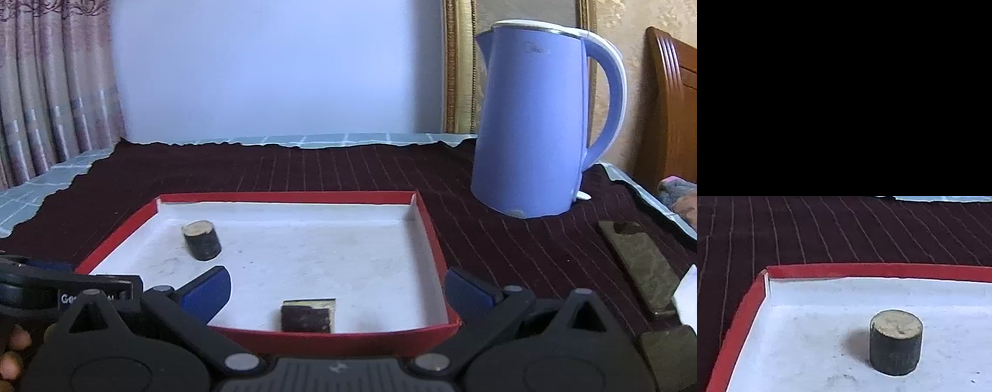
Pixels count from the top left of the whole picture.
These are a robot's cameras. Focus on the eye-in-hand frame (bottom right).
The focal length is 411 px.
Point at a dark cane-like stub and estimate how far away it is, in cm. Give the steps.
Position in the image: (895, 343)
Edges: (892, 375), (898, 309)
Size in the image = √((898 - 892)² + (375 - 309)²) = 66 px
True size ≈ 4.1 cm
Depth = focal length × true size / size in the image = 411 × 4.1 / 66 = 25.5 cm
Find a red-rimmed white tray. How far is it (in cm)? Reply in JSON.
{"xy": [731, 343], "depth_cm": 23.7}
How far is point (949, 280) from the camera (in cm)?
29.7
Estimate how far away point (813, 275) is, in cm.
29.8
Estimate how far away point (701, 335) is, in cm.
29.7
